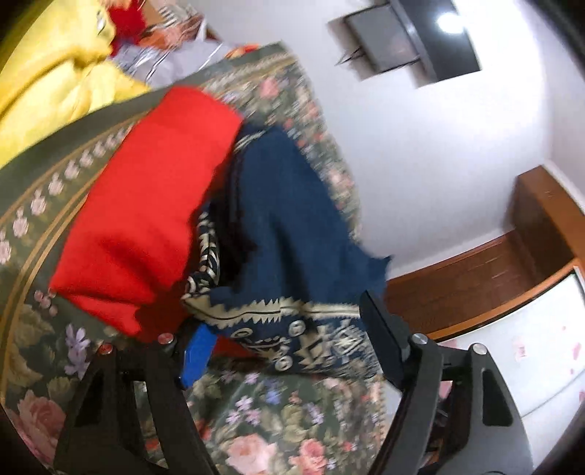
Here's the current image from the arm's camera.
In the depth comparison of point column 449, row 137 and point column 427, row 176, the closer one is point column 449, row 137.
From where the picture was taken, point column 226, row 130 is about 18.3cm away.
The estimated depth of point column 409, row 258 from the camera is 211.7cm.
Between point column 167, row 196 and point column 313, row 208, the one that lies farther from the camera is point column 313, row 208.
